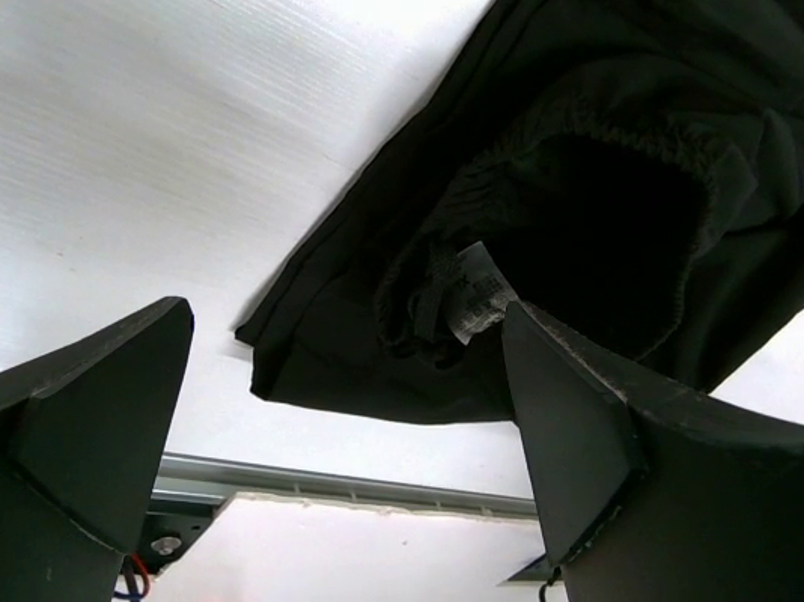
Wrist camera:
Q1. Which is closer to the gripper's jaws: the small pale label at (475, 309), or the shorts at (618, 106)?
A1. the small pale label

